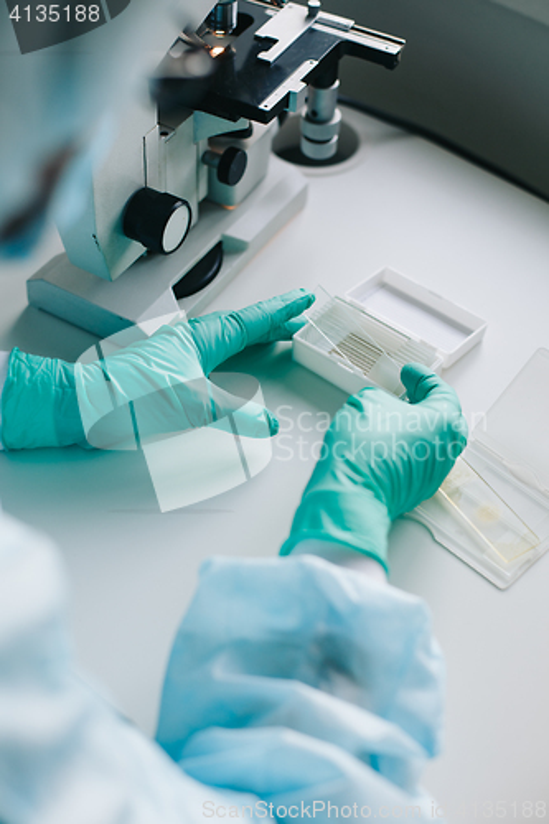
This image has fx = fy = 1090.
Input: What length does the microscope base at x=165, y=272 have, in mm? Leave out the unit.
Output: 208
Input: How broad is the white plastic box at x=389, y=328, in mm? Leave out the unit.
Output: 93
Input: Which object, the box lid at x=419, y=313 or the teal nitrile glove at x=381, y=463, has more distance to the camera?
Output: box lid
